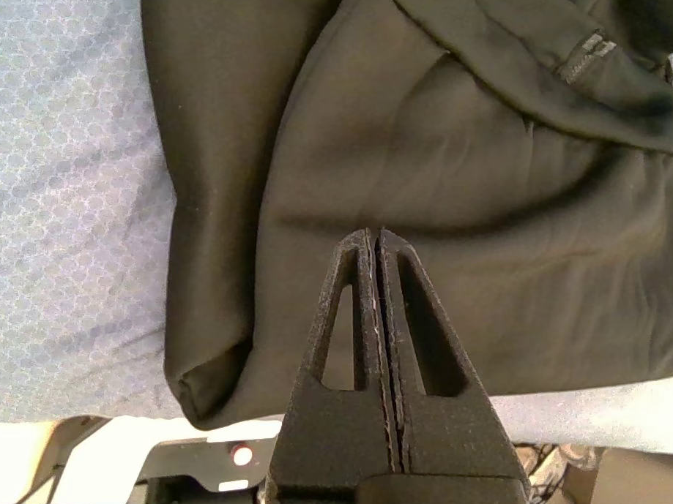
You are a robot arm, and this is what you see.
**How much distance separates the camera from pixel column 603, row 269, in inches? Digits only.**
16.2

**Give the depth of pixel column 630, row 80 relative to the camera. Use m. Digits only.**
0.400

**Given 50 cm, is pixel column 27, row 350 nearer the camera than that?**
Yes.

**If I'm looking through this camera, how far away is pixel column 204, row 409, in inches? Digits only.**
10.0

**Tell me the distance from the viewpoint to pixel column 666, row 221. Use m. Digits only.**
0.461

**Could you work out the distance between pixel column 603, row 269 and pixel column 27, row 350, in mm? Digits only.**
429

